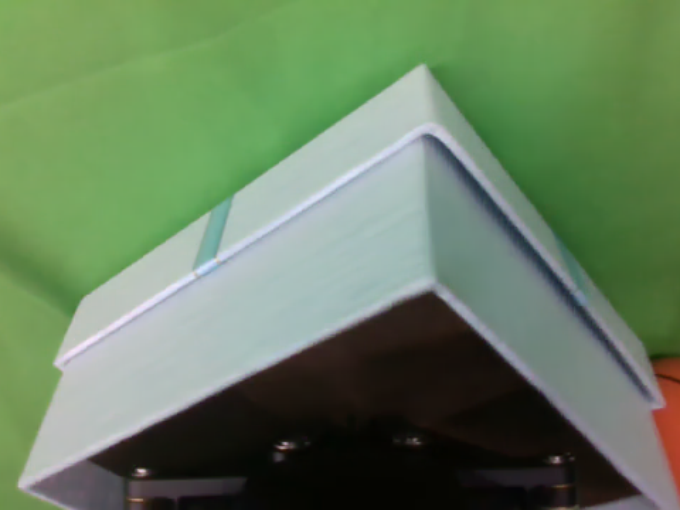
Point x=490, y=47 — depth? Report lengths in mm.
217 mm, roughly.
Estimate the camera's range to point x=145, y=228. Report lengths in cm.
That's 26 cm.
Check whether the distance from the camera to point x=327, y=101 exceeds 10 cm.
Yes.
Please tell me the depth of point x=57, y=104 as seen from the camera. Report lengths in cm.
I'd say 24 cm.
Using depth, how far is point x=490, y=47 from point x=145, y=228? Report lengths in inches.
About 6 in, straight-line.
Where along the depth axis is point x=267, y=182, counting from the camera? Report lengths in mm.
About 230 mm from the camera.
